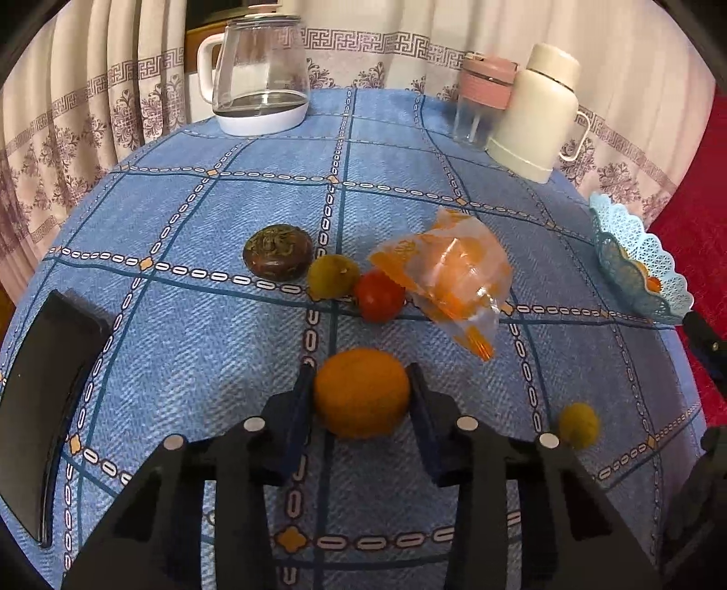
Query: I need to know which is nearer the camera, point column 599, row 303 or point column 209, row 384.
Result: The closer one is point column 209, row 384.
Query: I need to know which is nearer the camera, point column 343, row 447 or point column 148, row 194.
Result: The closer one is point column 343, row 447.
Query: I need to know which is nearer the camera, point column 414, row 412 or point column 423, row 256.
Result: The closer one is point column 414, row 412.
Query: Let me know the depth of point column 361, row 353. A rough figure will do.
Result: 106mm or so.
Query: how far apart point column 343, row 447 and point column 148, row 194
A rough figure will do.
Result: ~266mm
